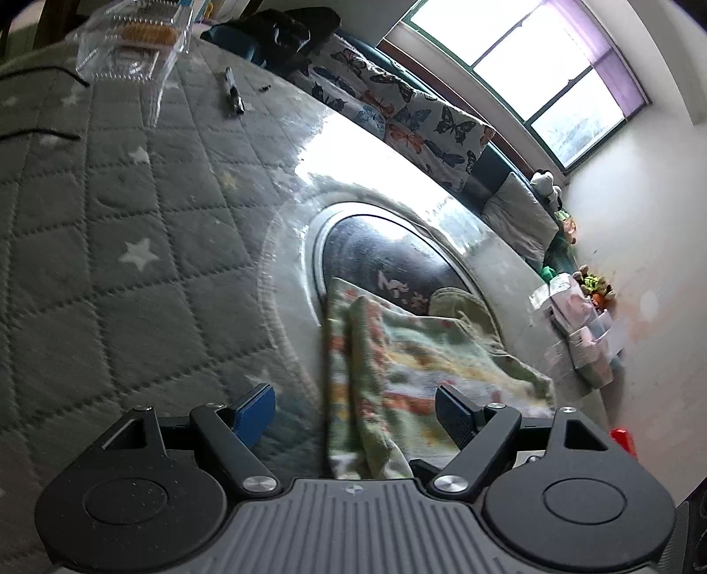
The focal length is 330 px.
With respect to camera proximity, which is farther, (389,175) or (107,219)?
(389,175)

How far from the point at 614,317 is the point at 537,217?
2.712 feet

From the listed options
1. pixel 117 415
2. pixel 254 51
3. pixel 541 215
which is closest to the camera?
pixel 117 415

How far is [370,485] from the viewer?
0.199 feet

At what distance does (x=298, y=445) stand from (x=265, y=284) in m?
0.102

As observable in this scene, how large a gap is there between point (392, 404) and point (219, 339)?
0.346 ft

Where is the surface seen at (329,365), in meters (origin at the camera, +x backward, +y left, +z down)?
(-0.195, 0.016, 0.035)

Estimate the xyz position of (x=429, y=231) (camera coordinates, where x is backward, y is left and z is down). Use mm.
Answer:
(-407, -94, -98)

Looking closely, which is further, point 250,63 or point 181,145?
point 250,63

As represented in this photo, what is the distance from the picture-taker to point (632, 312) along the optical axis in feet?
4.820

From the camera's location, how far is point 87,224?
14.0cm

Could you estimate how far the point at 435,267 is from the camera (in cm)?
36.3

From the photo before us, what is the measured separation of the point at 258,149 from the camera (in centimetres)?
28.0

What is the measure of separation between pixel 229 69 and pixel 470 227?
45.5 centimetres

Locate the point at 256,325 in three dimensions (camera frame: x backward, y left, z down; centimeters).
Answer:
(-18.4, 5.8, 1.0)

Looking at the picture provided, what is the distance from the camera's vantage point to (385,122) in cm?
150.7

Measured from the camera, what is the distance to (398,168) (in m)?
0.474

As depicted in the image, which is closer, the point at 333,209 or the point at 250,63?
the point at 333,209

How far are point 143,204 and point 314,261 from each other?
0.440 ft

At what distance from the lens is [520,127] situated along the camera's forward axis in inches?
79.01

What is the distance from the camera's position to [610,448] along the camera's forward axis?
0.061 meters

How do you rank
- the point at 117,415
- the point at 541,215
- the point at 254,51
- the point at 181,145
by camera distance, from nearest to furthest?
the point at 117,415
the point at 181,145
the point at 254,51
the point at 541,215

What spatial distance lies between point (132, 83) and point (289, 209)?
238 mm
